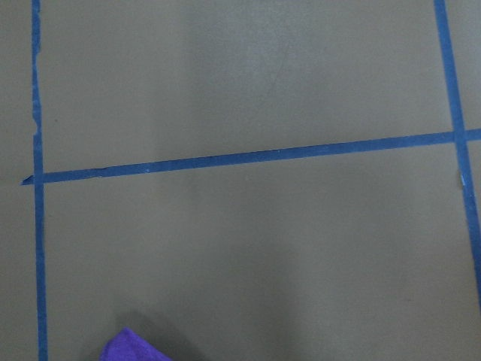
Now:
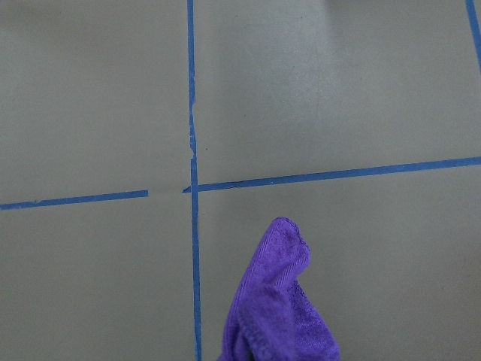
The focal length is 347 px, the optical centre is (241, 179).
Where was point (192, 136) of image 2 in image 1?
[35, 101]
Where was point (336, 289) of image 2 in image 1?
[232, 319]
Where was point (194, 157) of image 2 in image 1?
[38, 133]
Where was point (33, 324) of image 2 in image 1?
out of view
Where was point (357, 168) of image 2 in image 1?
[265, 150]
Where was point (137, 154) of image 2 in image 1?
out of view
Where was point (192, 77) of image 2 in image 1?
[37, 14]
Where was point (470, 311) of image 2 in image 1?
[407, 347]
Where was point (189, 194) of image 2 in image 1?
[32, 186]
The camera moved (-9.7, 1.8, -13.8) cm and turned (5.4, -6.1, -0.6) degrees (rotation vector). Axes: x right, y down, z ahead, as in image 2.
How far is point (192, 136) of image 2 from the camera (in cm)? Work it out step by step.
Match in image 1: (35, 101)
Lens distortion: small
With the camera's turn undone = (35, 101) rotated by (-5.4, 6.1, 0.6) degrees = (86, 136)
Disparity in x = 86 - 192 = -106 px
Pixels from centre = 86 - 241 = -155 px
Depth = (focal length * move right - pixels from centre * move ahead) / disparity = (347 * (-9.7) - (-155) * (-13.8)) / (-106) = (-3365.9 - 2139) / (-106) = -5504.9 / (-106) = 51.9 cm
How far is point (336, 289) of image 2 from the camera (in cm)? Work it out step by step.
Match in image 1: (232, 319)
Lens distortion: small
With the camera's turn undone = (232, 319) rotated by (-5.4, 6.1, 0.6) degrees = (268, 359)
Disparity in y = 359 - 289 = 70 px
Pixels from centre = 359 - 179 = 180 px
Depth = (focal length * move down - pixels from centre * move ahead) / disparity = (347 * 1.8 - 180 * (-13.8)) / 70 = (624.6 - (-2484)) / 70 = 3108.6 / 70 = 44.4 cm
